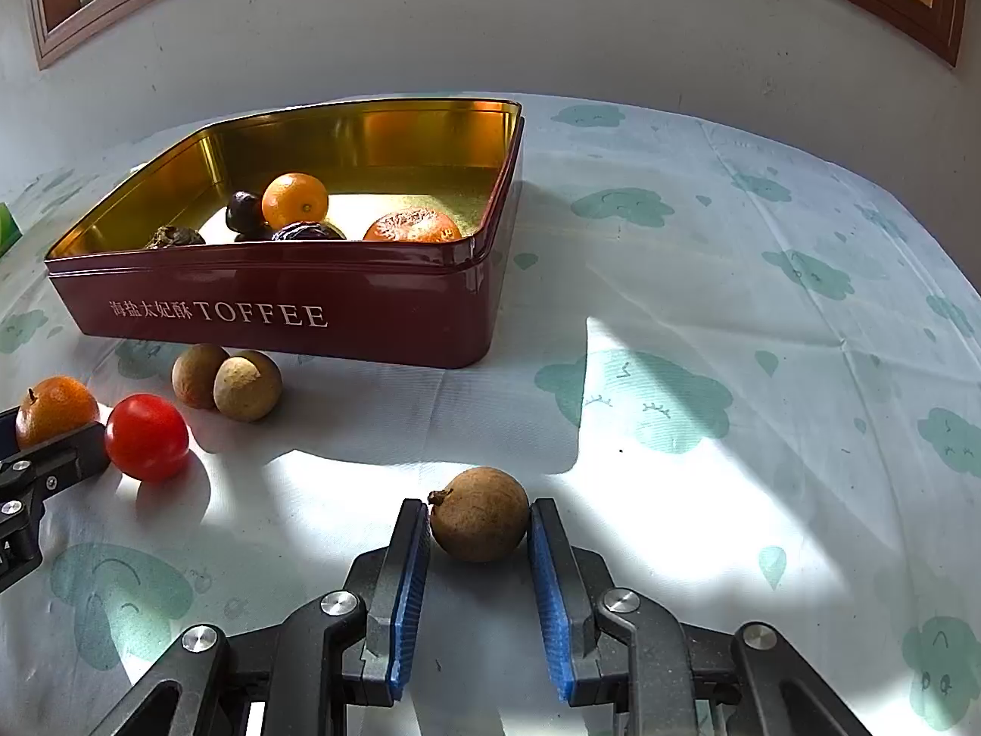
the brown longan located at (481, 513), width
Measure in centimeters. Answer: 2.5 centimeters.
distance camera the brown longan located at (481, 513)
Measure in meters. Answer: 0.108 meters.
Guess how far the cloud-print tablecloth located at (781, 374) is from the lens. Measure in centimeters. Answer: 16.3 centimeters.
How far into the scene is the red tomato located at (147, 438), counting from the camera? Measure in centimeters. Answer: 12.2 centimeters.
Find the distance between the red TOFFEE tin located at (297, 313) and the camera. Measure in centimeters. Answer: 15.7 centimeters.
